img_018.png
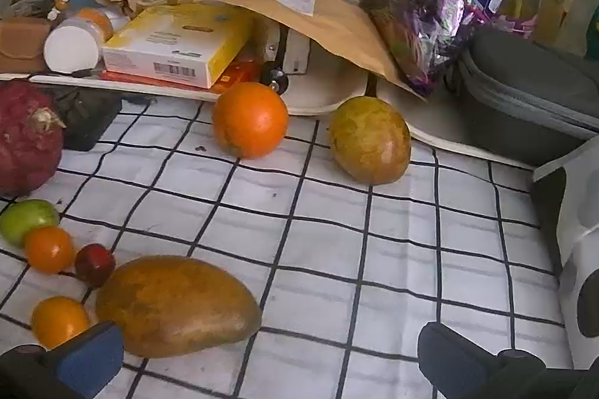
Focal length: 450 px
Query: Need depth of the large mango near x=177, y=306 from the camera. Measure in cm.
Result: 19.1
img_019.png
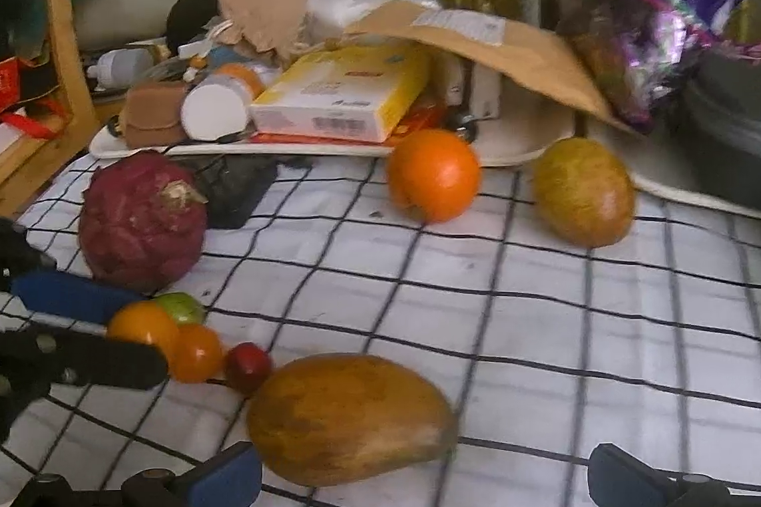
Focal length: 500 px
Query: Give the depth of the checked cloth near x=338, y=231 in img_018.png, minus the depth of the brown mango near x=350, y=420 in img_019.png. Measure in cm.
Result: 10.5
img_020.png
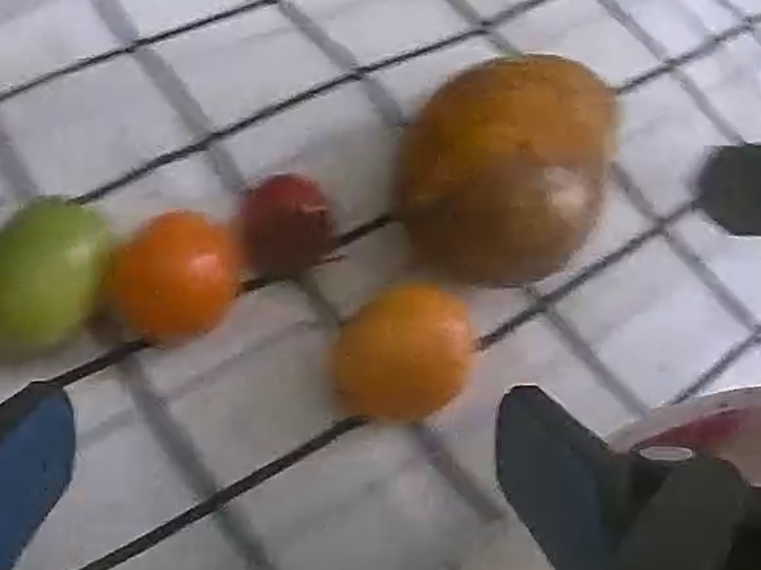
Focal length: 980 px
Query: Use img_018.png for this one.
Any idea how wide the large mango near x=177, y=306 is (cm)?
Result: 4.7
